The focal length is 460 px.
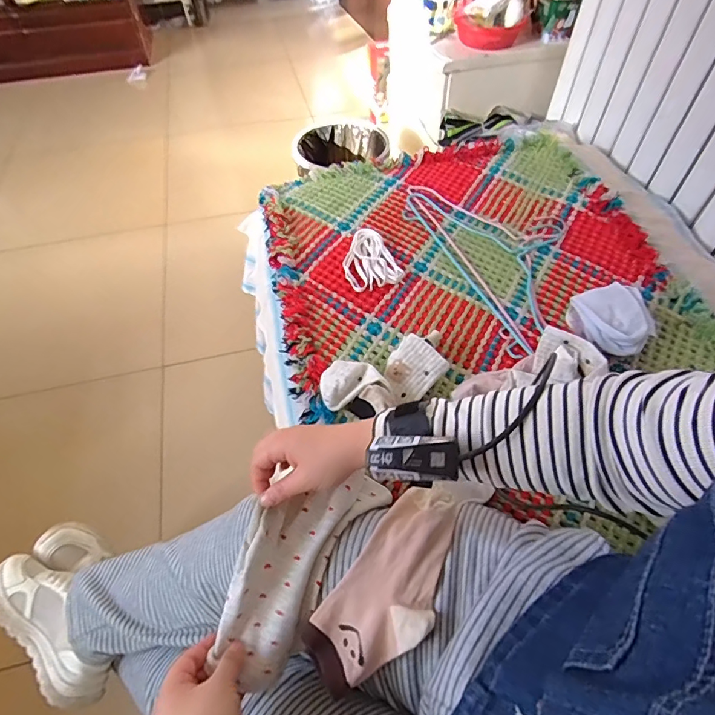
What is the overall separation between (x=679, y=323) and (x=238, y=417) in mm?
862

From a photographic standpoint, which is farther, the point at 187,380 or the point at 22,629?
the point at 187,380

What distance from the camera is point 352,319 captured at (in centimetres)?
71.3

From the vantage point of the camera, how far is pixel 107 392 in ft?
3.742

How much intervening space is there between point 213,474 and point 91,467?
10.82 inches

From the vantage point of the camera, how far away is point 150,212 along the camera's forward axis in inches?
60.61

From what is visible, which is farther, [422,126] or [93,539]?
[422,126]

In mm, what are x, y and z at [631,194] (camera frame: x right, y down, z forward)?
(525, -313, 884)

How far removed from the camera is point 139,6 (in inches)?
82.98

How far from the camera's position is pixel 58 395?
3.731 ft

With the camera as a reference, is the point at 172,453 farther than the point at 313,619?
Yes

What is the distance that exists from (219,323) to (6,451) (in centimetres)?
56.1

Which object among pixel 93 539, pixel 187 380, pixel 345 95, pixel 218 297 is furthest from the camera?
pixel 345 95

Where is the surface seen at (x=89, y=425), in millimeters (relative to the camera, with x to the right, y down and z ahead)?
(-635, 161, 1094)

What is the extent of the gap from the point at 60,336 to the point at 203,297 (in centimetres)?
44.5

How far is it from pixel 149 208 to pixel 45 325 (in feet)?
1.633

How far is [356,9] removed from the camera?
224.5 centimetres

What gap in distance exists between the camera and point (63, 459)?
1.054 meters

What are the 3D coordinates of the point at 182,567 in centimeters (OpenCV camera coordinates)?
(-20.5, 24.6, 53.9)

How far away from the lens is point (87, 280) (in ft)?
4.796

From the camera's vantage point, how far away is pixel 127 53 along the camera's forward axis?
2.104 meters

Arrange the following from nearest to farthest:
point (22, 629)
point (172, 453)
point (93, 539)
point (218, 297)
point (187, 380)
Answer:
point (22, 629) < point (93, 539) < point (172, 453) < point (187, 380) < point (218, 297)

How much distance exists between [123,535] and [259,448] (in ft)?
2.013
